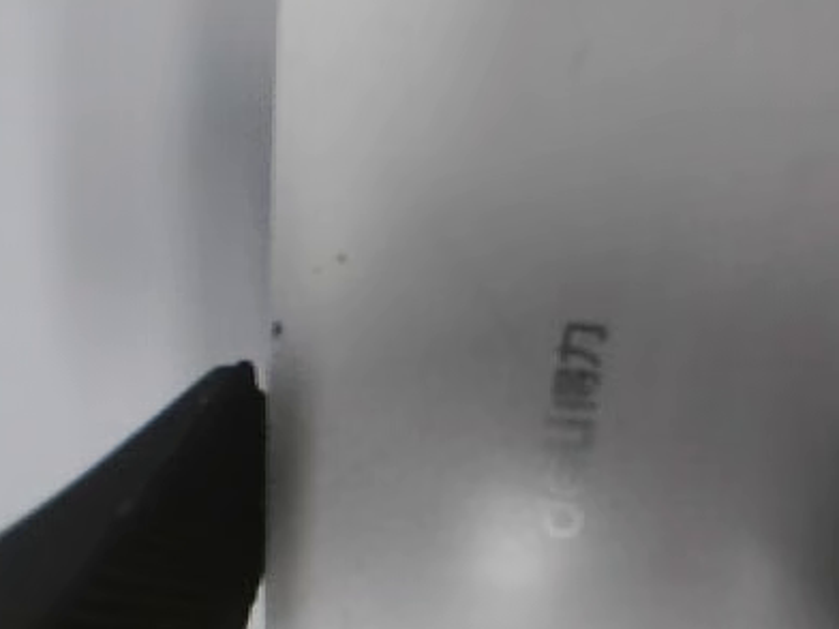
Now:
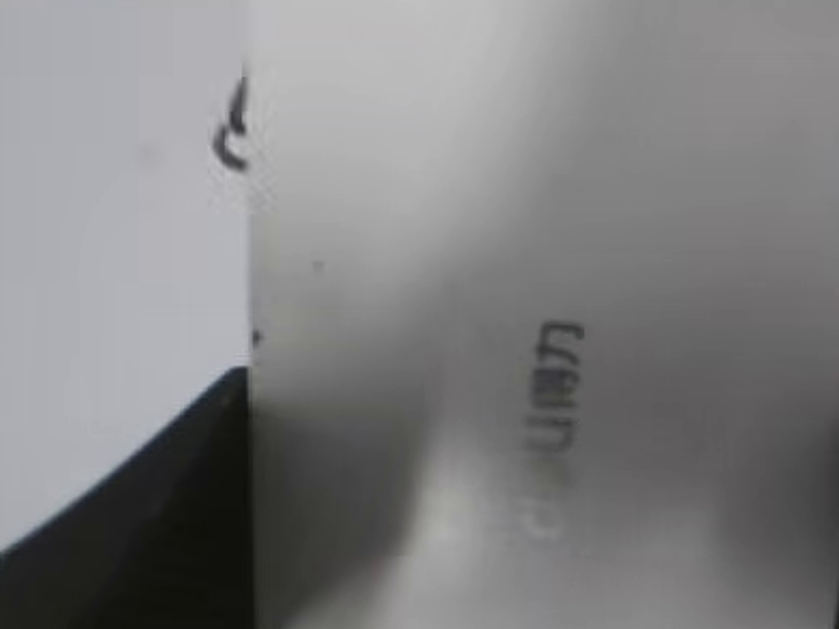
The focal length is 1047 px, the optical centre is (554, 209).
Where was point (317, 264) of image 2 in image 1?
moved
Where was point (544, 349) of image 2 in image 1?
moved
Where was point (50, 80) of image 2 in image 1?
out of view
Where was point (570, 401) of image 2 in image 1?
moved
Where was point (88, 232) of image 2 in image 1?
out of view
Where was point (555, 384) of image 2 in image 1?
moved
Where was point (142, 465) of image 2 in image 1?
on the gripper
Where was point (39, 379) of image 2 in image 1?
out of view
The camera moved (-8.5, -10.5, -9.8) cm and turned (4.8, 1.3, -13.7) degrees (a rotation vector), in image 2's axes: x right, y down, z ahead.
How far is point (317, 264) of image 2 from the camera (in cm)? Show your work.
Match in image 1: it moved, so can't triangulate
Depth ≈ 10.0 cm
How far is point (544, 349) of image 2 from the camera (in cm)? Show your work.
Match in image 1: it moved, so can't triangulate
Depth ≈ 10.1 cm
